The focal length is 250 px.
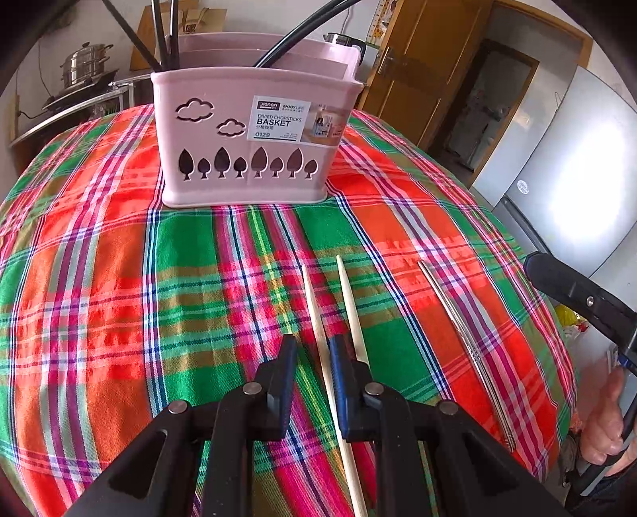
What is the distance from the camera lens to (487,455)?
0.04 meters

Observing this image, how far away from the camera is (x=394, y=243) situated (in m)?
0.20

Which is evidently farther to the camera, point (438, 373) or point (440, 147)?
point (440, 147)

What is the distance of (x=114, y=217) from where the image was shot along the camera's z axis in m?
0.14

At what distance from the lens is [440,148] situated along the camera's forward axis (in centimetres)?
269.9

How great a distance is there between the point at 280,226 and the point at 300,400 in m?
0.12

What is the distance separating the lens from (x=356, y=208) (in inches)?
8.50

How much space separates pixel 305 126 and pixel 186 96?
86mm

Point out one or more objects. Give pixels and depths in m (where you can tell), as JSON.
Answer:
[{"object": "pink plastic basket", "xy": [223, 155], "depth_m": 0.152}, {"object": "pale wooden chopsticks", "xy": [356, 334], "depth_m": 0.140}, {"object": "black chopsticks", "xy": [174, 38]}]

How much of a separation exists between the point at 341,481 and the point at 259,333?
3.59 inches

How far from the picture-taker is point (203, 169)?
0.513ft

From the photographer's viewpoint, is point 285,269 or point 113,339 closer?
point 113,339

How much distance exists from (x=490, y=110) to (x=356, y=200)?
4128 mm

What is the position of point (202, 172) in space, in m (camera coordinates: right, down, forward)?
(-0.085, -0.080, 0.158)

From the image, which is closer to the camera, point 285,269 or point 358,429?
point 358,429

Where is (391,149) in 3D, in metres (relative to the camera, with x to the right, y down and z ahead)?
(0.124, -0.212, 0.350)

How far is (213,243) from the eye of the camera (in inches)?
6.08

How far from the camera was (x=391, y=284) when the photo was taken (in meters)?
0.17
